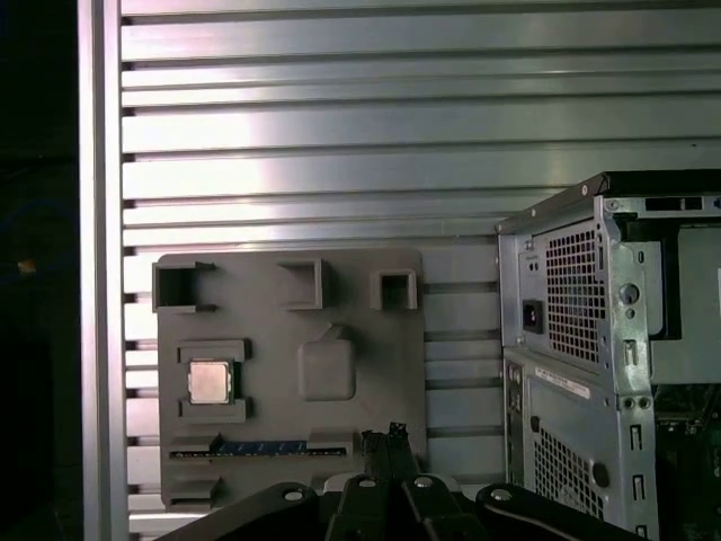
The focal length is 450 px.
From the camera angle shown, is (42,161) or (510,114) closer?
(510,114)

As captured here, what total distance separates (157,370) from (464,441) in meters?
0.264

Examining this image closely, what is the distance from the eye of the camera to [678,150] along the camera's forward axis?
1.238ft

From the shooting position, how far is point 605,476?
0.690 ft

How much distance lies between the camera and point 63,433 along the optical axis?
121.1cm

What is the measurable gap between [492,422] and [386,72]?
1.013 feet

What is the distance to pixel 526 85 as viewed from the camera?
1.245 ft

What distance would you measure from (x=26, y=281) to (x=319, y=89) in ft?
4.083

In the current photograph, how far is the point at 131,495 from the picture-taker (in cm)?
36.9

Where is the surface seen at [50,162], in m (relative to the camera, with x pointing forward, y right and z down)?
(1.220, -0.861, -0.314)

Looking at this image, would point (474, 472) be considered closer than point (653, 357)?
No

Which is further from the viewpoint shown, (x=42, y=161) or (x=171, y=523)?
(x=42, y=161)

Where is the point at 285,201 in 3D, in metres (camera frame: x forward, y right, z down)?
(0.377, -0.064, -0.063)

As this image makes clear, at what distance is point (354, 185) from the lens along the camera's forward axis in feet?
1.237

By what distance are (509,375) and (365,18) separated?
32.3 centimetres

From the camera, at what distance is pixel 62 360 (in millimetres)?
1219

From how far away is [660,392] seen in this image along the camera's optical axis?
0.350 meters
